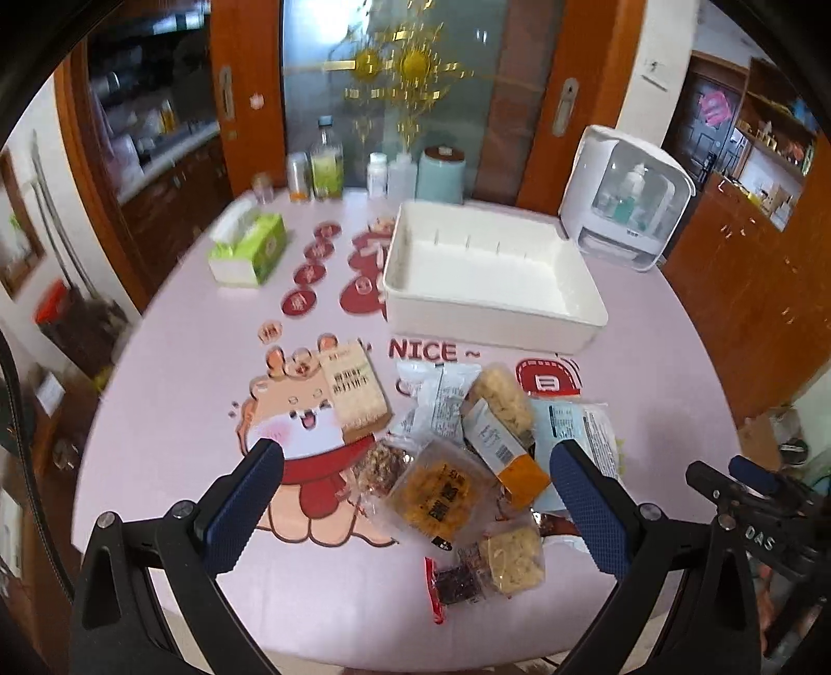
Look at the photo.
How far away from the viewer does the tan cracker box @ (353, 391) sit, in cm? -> It's about 37.4 cm away.
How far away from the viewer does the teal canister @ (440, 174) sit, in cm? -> It's about 59.3 cm away.
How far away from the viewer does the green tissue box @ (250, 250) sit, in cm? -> It's about 44.4 cm away.
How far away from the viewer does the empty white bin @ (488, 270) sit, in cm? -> It's about 55.6 cm away.
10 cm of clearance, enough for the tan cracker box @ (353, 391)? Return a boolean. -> True
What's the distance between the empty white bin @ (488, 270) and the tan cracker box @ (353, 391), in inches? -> The distance is about 13.3 in.
